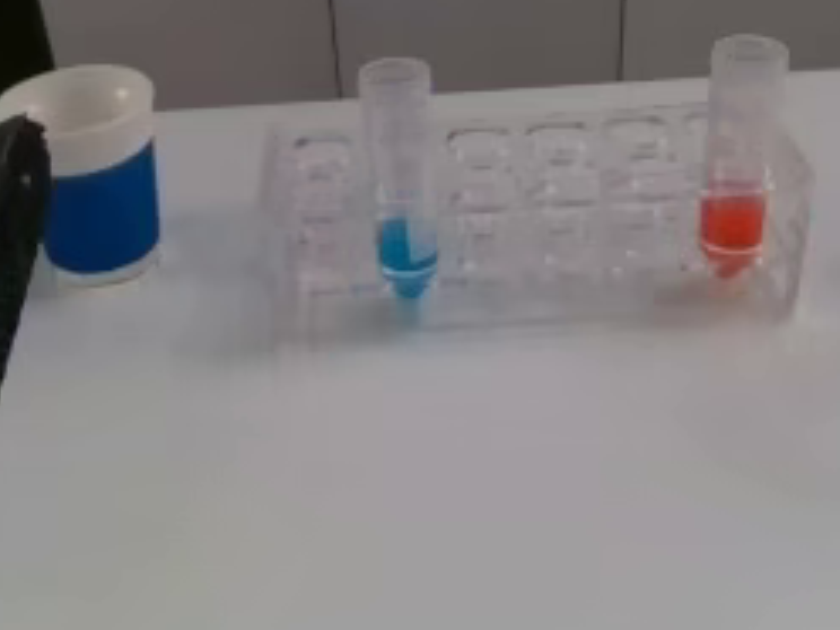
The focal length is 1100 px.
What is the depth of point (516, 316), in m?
0.50
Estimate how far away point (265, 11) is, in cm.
145.8
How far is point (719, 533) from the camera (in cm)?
39.4
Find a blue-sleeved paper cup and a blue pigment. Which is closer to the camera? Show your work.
Blue-sleeved paper cup: pixel (86, 103), depth ≈ 55.3 cm
Blue pigment: pixel (408, 265), depth ≈ 48.8 cm
Comparison: 48.8 < 55.3
Closer: blue pigment
